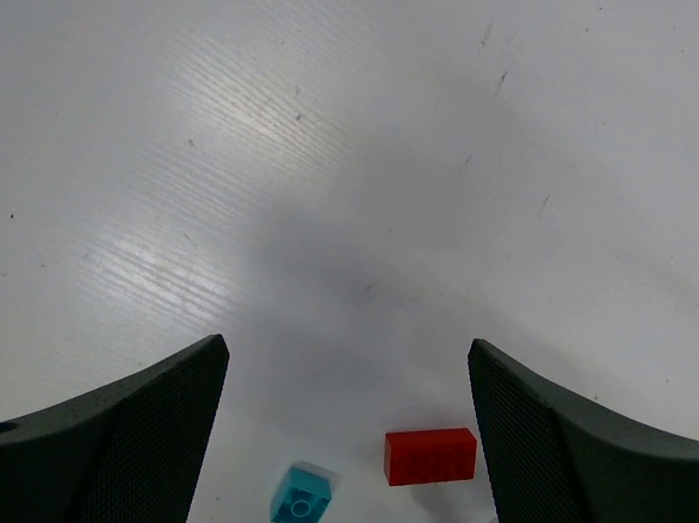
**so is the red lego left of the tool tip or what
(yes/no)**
No

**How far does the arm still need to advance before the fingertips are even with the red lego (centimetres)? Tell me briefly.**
Approx. 3.5 cm.

